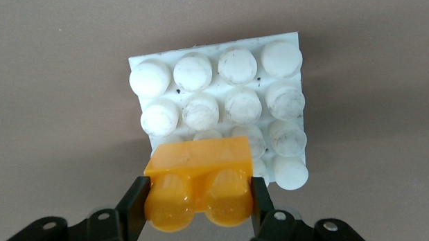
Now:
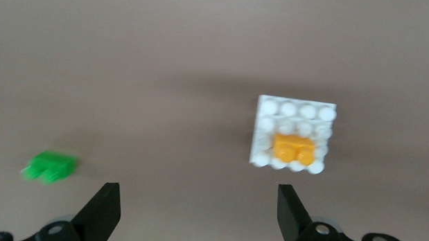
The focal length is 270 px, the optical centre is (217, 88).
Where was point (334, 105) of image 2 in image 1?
[293, 35]
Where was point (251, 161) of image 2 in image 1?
hidden
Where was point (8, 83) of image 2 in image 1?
out of view
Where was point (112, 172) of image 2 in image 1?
out of view
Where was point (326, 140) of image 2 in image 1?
[298, 116]
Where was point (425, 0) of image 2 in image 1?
out of view
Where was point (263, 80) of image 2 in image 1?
[120, 27]
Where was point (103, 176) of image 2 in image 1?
out of view
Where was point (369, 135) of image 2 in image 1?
[387, 78]
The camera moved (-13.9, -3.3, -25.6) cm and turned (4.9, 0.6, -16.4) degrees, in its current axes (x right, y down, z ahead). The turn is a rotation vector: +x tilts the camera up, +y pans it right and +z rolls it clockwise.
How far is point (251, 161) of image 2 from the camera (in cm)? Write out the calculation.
Match in image 1: hidden, so can't triangulate
Depth: about 49.5 cm
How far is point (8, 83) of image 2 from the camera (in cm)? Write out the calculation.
Match in image 1: out of view, so can't triangulate
Depth: about 49.6 cm
